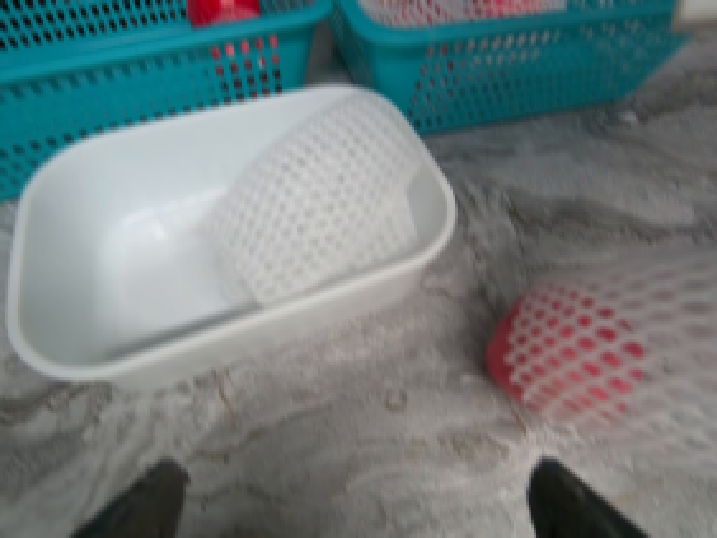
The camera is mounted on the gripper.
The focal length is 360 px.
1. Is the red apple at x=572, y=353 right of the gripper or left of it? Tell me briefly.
Easy: right.
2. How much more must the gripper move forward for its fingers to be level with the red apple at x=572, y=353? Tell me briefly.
Close to 2.7 inches.
